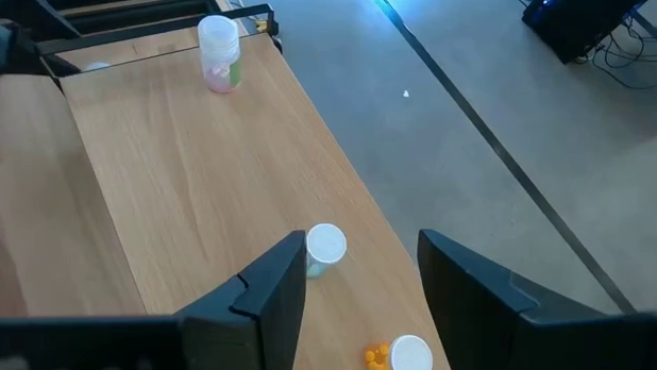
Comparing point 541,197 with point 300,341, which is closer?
point 300,341

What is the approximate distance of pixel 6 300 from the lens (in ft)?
1.119

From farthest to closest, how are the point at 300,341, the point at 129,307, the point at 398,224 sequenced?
the point at 398,224 → the point at 129,307 → the point at 300,341

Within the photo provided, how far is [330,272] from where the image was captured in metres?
0.274

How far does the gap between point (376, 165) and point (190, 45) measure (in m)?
1.258

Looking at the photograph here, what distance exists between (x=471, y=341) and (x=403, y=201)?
1459mm

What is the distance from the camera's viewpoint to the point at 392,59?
74.32 inches

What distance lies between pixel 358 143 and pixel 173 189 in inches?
53.32

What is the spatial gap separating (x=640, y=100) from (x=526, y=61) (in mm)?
859

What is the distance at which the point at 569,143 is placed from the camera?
6.223 ft

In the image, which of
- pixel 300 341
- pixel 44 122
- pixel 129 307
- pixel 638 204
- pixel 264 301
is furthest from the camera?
pixel 638 204

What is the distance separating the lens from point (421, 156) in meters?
1.632

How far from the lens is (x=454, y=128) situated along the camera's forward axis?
1.756 metres

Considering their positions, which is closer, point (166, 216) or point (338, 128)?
point (166, 216)

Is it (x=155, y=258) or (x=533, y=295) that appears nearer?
(x=533, y=295)

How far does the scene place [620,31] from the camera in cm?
245.6

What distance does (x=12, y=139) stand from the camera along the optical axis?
40.8 centimetres

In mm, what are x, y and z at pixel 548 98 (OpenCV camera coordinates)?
(1327, -524, 2028)

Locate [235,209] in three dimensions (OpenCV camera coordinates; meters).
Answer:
(-0.075, 0.020, 0.280)

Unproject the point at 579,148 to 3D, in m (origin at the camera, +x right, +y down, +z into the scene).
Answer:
(1.426, -0.208, 1.899)

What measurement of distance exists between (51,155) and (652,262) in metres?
2.330

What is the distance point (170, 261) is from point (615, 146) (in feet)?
8.251

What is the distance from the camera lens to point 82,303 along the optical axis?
0.353 metres
